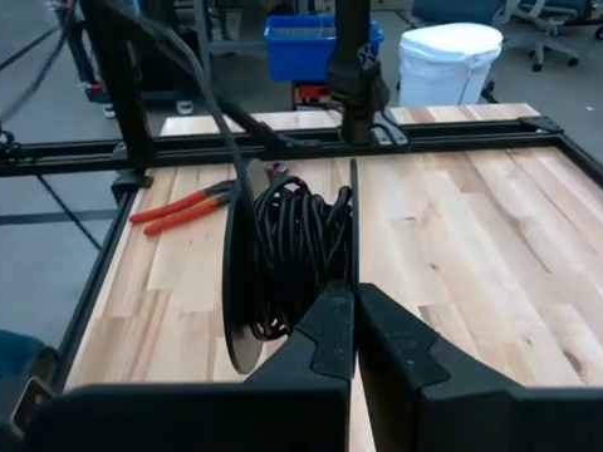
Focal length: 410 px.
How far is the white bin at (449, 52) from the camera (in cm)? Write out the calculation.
True size ≈ 37.7 cm
Edge pixels: (401, 64), (490, 64)
Apparent size = 490 − 401 = 89 px
Distance from the camera = focal length × true size ÷ apparent size = 410 × 37.7 ÷ 89 = 173.7 cm
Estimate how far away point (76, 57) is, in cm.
225.6
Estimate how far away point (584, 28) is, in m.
3.941
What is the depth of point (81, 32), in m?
2.186
